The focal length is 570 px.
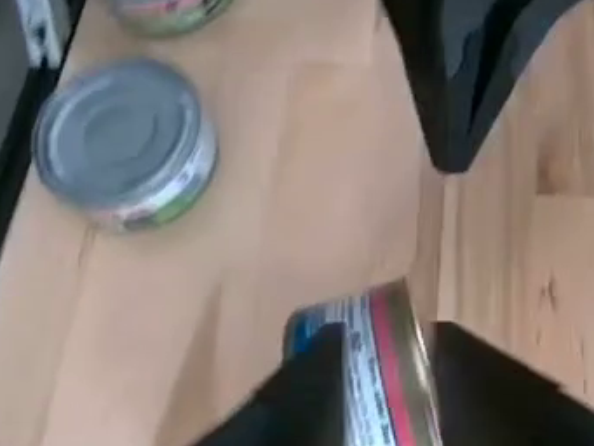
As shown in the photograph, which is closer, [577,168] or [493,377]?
[493,377]

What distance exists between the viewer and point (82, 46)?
353mm

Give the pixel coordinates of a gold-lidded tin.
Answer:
(378,405)

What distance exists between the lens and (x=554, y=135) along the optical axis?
27.5 centimetres

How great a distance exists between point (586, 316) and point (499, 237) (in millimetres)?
52

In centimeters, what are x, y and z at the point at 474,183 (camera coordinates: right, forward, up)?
(8.7, 27.2, 1.9)

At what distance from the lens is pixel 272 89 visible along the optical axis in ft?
1.037

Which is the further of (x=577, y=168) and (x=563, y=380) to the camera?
(x=577, y=168)

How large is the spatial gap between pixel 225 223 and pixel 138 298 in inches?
2.20

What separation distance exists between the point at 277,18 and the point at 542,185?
17.8 cm

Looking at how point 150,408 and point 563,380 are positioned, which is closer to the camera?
point 563,380

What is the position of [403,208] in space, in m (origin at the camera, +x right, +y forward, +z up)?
(0.052, 0.274, 0.007)

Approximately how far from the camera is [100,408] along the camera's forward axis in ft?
0.862

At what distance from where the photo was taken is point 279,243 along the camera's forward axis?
279mm

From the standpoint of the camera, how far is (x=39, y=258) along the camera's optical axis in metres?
0.301

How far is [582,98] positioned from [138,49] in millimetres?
250

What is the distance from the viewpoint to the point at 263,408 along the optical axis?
6.9 centimetres

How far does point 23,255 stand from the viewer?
0.996 ft
